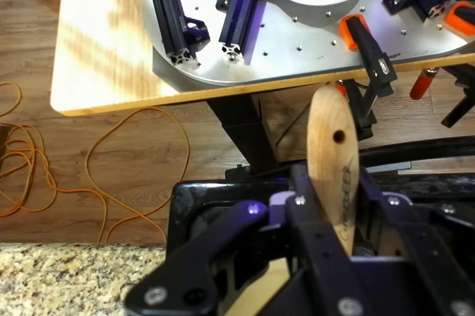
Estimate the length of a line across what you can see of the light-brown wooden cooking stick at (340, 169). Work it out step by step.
True size ~ 2.3 cm
Edges: (307, 171), (359, 169)
Size in the image = sqrt((359 - 307)**2 + (171 - 169)**2) = 52 px
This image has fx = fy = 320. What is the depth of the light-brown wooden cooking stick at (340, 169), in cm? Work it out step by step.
Distance from the camera = focal length * true size / size in the image = 320 * 2.3 / 52 = 14.2 cm
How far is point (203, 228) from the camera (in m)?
0.316
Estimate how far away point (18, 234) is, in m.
1.300
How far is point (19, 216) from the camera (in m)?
1.320
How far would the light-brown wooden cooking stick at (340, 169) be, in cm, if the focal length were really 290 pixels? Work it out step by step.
Distance from the camera = focal length * true size / size in the image = 290 * 2.3 / 52 = 12.8 cm
